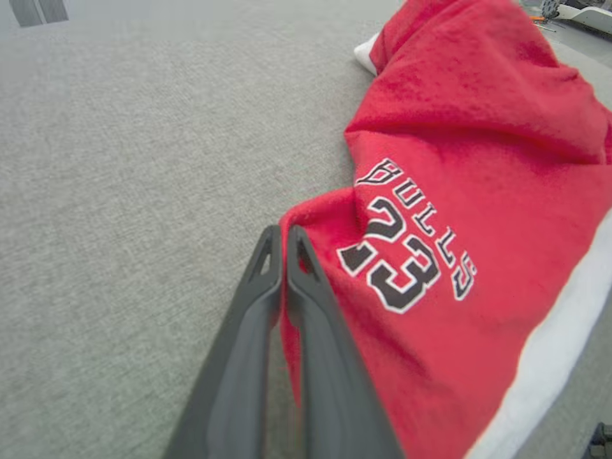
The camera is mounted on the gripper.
the surface at (104,341) camera depth: 0.099 m
real distance the surface at (54,374) to the surface at (531,340): 0.180 m
estimated depth of the surface at (215,70): 0.208 m
far object the surface at (513,178) vs the surface at (54,374): the surface at (513,178)
the surface at (1,411)/the surface at (531,340) farther from lens: the surface at (531,340)
est. distance the surface at (1,411) to the surface at (215,70): 0.211 m
